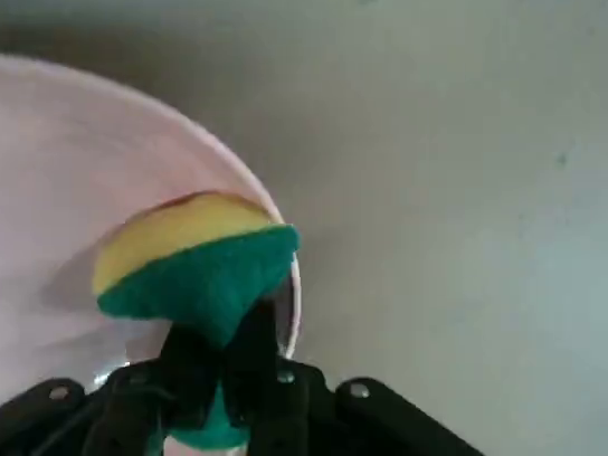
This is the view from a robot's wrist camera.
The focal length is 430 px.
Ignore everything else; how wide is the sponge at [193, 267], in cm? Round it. I'd put it at 6 centimetres.
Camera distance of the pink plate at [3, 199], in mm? It's about 132 millimetres away.
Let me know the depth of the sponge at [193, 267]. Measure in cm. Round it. 13 centimetres.
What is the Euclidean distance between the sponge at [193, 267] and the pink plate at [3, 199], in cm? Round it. That's roughly 6 centimetres.
